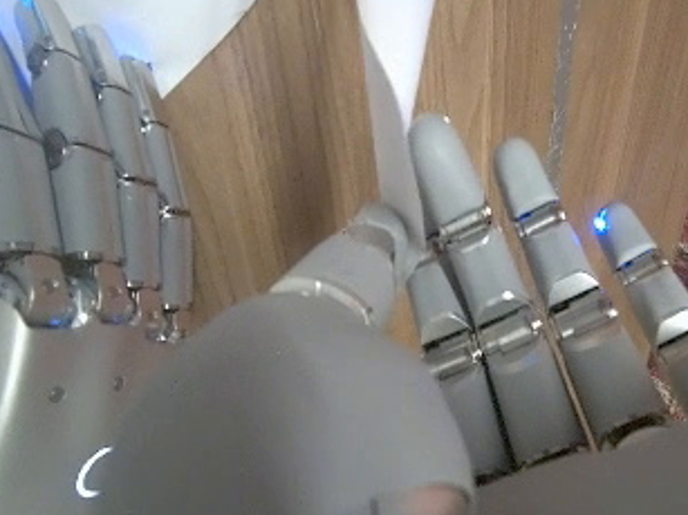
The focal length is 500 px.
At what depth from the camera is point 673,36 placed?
0.415m

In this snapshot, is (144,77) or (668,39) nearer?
(144,77)

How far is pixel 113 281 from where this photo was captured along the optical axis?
196 mm

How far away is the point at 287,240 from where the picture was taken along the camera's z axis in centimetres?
30.3

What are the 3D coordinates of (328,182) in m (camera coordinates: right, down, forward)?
(-0.005, -0.038, 0.304)

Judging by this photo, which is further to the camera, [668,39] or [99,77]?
[668,39]

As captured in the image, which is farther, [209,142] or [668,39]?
[668,39]

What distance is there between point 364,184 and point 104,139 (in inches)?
5.58

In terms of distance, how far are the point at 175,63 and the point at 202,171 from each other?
0.142ft

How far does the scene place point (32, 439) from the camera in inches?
6.94

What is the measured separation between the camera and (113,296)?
19.4cm

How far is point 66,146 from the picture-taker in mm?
199

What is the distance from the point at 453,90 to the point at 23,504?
11.10 inches

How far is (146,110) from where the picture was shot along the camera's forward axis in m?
0.236

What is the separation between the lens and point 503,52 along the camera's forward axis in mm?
334

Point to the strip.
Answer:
(395,3)

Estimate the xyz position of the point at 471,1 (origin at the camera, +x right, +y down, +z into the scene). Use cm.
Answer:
(8.0, -14.1, 31.1)

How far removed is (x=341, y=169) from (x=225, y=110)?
67 millimetres
